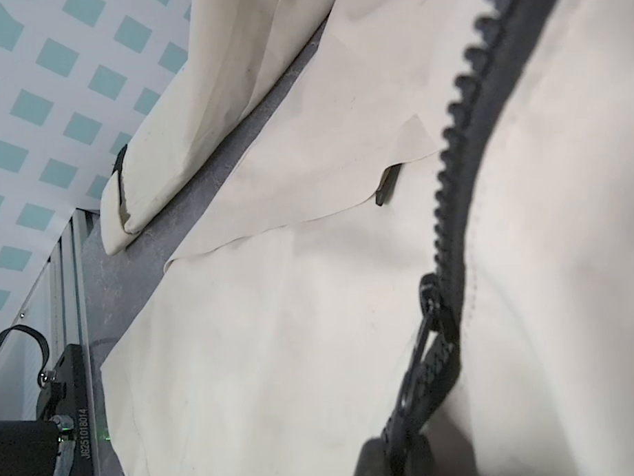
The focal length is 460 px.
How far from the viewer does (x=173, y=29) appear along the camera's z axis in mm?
572

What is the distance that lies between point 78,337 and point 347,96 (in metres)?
0.386

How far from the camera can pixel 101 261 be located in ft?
1.699

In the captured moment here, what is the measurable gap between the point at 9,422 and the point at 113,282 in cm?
12.3

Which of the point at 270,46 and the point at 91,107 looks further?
the point at 91,107

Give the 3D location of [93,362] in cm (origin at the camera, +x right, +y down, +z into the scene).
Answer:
(-18.9, 10.1, 45.9)

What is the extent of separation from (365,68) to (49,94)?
45.4 cm

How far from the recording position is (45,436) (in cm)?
40.2

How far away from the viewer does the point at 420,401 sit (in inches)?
3.43

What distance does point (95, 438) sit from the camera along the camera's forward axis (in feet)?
1.350

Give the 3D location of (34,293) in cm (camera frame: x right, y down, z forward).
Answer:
(-34.2, 6.1, 65.9)

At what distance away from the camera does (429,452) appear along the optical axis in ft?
0.276

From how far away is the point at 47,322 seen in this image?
0.583 metres

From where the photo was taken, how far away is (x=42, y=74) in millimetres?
553

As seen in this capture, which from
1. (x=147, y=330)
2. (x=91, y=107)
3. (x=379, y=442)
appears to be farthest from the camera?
(x=91, y=107)

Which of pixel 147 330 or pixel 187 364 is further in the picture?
pixel 147 330

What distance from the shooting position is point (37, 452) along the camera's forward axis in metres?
0.392

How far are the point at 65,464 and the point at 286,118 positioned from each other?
0.297 metres

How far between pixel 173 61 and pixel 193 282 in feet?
1.150

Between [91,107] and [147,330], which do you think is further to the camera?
[91,107]

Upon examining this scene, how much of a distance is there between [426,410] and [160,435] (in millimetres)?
267

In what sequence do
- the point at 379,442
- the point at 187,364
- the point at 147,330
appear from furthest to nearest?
the point at 147,330 → the point at 187,364 → the point at 379,442

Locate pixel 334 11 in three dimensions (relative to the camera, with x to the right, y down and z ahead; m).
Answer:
(0.012, -0.121, 0.261)
